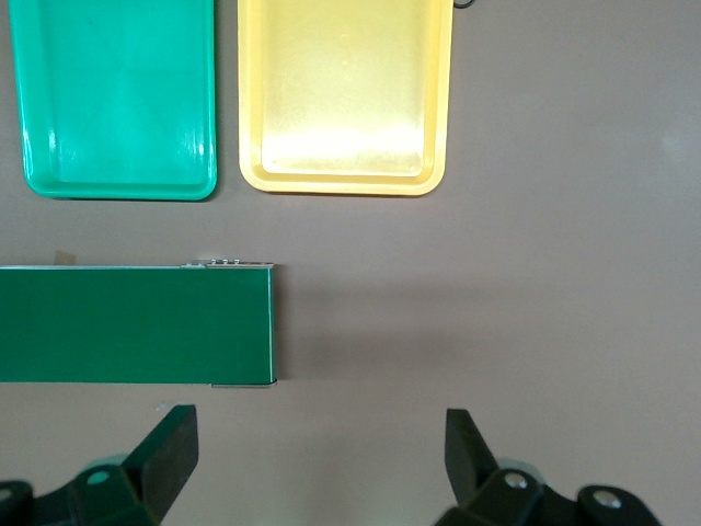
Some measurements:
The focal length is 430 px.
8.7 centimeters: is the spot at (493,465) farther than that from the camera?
Yes
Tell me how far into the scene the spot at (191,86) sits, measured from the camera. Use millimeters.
About 556 millimeters.
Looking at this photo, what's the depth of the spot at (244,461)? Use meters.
About 0.631 meters from the camera.
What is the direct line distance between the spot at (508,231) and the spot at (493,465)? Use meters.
~0.509 meters
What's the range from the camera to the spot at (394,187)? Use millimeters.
553 millimeters, roughly.
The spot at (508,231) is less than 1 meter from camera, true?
Yes
